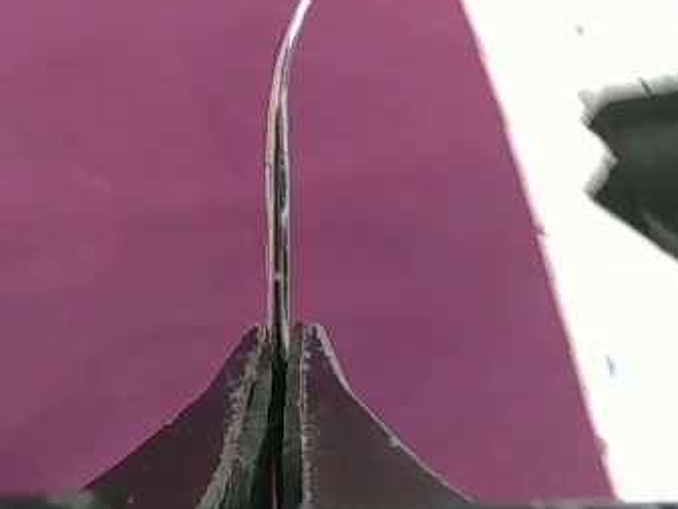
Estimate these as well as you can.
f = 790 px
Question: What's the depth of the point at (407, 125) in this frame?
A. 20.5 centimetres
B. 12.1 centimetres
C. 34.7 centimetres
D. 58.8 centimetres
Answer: C. 34.7 centimetres

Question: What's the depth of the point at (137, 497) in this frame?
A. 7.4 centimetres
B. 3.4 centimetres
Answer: A. 7.4 centimetres

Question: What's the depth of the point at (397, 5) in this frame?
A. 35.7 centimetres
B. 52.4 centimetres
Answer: A. 35.7 centimetres

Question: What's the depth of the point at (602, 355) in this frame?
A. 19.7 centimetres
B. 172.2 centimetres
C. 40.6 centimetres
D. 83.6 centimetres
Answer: C. 40.6 centimetres

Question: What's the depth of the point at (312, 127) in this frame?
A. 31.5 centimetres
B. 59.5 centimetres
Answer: A. 31.5 centimetres

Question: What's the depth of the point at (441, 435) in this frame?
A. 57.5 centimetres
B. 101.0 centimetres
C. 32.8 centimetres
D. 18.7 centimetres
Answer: C. 32.8 centimetres

